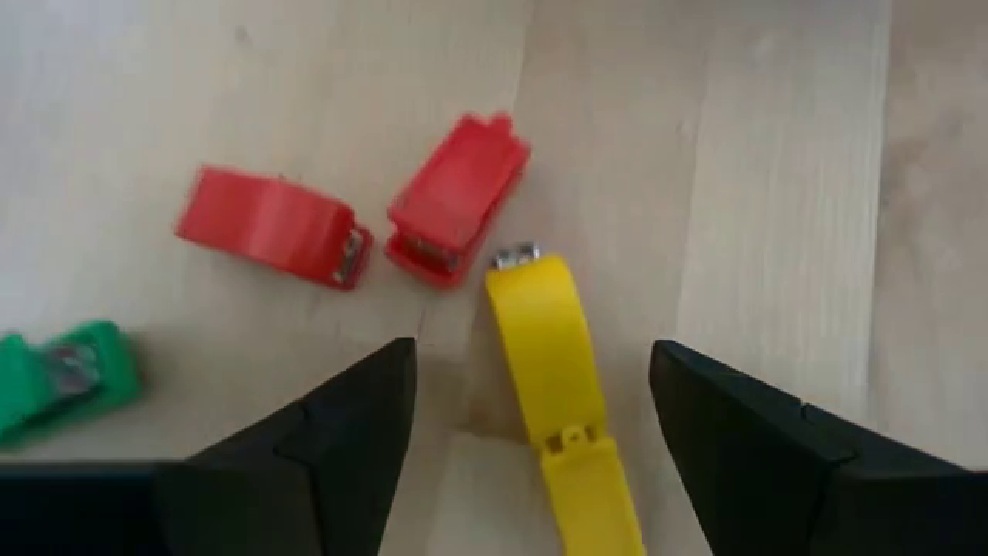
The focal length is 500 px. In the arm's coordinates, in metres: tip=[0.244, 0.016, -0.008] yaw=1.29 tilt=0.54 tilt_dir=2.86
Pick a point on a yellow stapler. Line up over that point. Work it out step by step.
Yellow stapler: at (559, 399)
Going straight down, the gripper lands at: (540, 363)
Error right in the image ≈ 0.003 m
Error up in the image ≈ -0.007 m
Image right, in the arm's axes = (cos(yaw), sin(yaw)) = (cos(1.29), sin(1.29)) = (0.277, 0.961)
Image up, in the arm's axes = (-sin(yaw), cos(yaw)) = (-0.961, 0.277)
Move = error right × image right + error up × image up = 0.003 × (0.277, 0.961) + (-0.007) × (-0.961, 0.277) = (0.008, 0.001) m
New position = tip + move = (0.244, 0.016) + (0.008, 0.001) = (0.252, 0.017) m
Distance to move = √(0.008² + 0.001²) = 0.008 m
Lined up already (within 0.02 m)? 0.008 < 0.02, so yes
